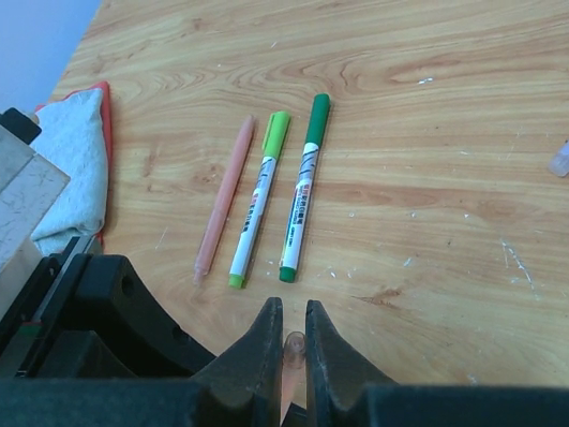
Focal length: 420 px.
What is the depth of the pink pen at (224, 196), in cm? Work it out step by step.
Physical size ≈ 14.2 cm
Opposite edges: (196, 284), (250, 116)
Apparent size = sqrt((250 - 196)^2 + (284 - 116)^2) = 176 px
Distance from the camera = focal length * physical size / apparent size = 420 * 14.2 / 176 = 33.9 cm
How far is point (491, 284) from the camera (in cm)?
20.6
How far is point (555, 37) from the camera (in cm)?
23.8
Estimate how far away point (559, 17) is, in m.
0.241
